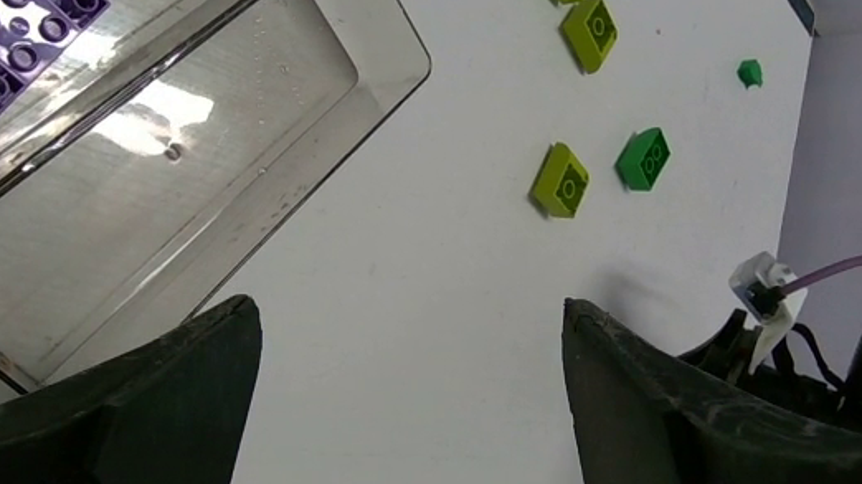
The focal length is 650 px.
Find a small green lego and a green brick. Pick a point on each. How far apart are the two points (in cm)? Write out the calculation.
Small green lego: at (560, 187), depth ~ 47.4 cm
Green brick: at (588, 27), depth ~ 48.3 cm
Offset across the image ~ 12.3 cm
Depth offset = 48.3 - 47.4 = 0.9 cm
Total distance = sqrt(offset across the image**2 + depth offset**2) = sqrt(12.3**2 + 0.9**2) = 12.3 cm
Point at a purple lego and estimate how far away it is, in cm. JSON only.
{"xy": [9, 33], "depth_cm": 23.6}
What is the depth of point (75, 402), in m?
0.085
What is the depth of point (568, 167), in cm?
47.9
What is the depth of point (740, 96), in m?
0.722
